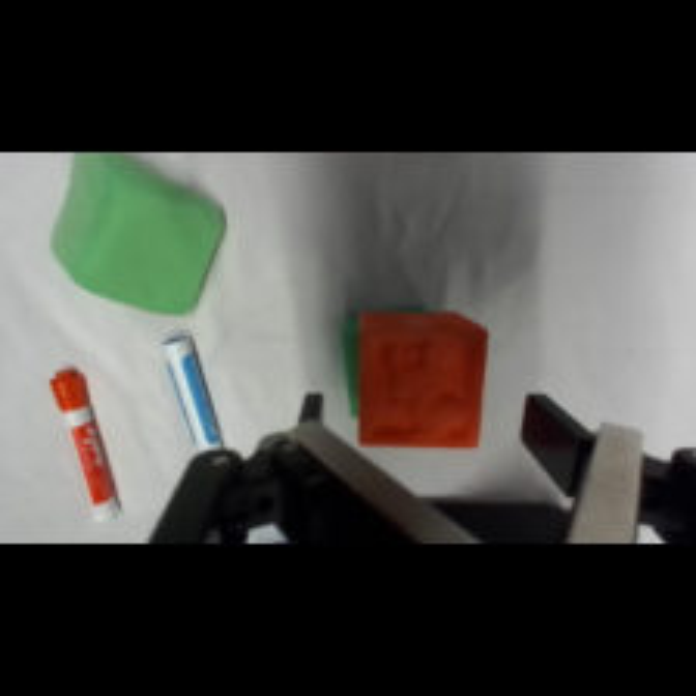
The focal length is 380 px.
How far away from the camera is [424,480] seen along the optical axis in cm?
28.4

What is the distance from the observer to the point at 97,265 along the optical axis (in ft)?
0.68

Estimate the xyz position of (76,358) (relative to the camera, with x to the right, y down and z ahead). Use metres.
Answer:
(-0.197, 0.004, 0.271)

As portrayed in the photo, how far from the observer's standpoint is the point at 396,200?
234 millimetres

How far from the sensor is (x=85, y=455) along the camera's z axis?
10.95 inches

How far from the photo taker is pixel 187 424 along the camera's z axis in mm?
266

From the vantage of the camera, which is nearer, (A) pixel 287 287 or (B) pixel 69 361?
(A) pixel 287 287

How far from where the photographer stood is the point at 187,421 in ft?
0.87

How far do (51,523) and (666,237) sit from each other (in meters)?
0.50

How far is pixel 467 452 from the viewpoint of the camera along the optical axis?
27.7 cm

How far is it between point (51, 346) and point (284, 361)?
0.551 feet

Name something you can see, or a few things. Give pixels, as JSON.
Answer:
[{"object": "emerald green cube", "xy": [352, 361]}, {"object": "small plain orange-red cube", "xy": [417, 377]}]

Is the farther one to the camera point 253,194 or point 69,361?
point 69,361

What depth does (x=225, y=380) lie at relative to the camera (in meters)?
0.27

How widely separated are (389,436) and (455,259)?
13.3 centimetres

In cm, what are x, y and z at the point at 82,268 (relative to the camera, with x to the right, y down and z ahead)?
(-14.7, -4.7, 20.8)

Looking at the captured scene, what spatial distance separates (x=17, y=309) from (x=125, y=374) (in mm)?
85
